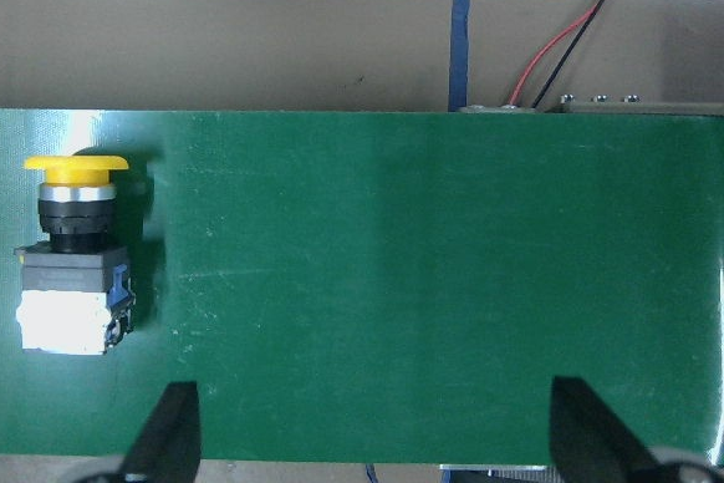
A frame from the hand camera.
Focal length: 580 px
fingertips to the yellow button seen at 72,259 under 80 millimeters? (yes/no) -> no
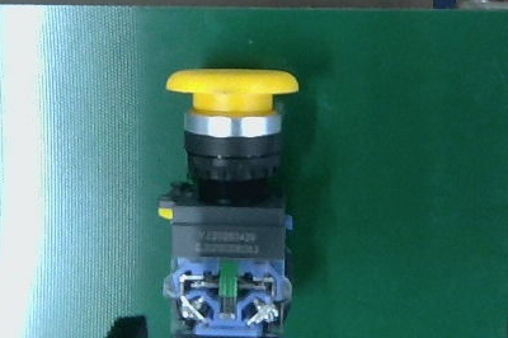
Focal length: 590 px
fingertips to the yellow button seen at 227,216 under 87 millimeters? (yes/no) -> yes
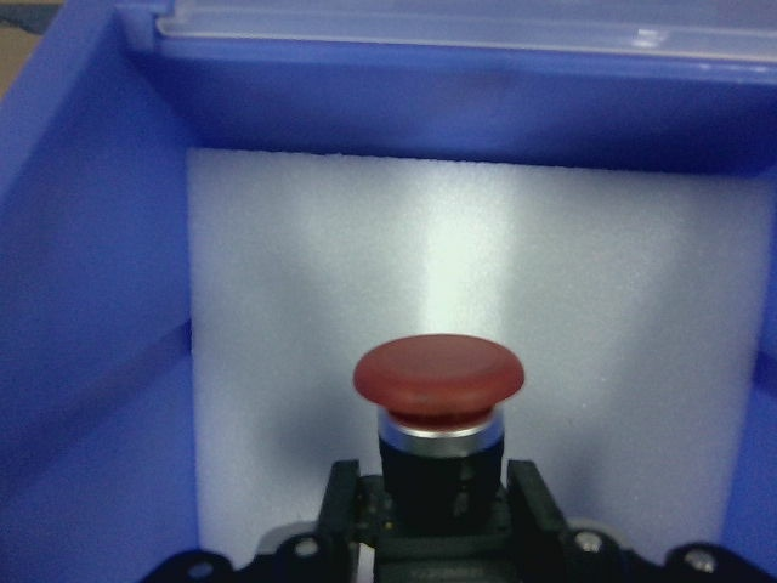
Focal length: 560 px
fingertips to the red button seen at 438,371 under 80 millimeters? (yes/no) -> yes
